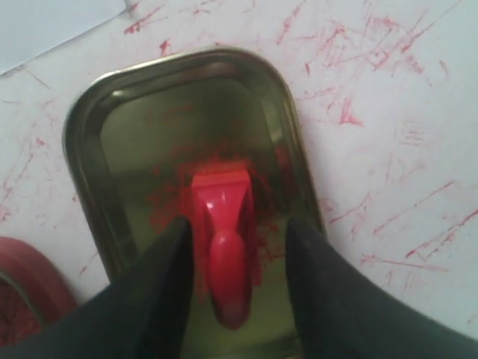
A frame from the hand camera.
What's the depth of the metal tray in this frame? 141 mm.
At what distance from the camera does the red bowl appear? 138 mm.
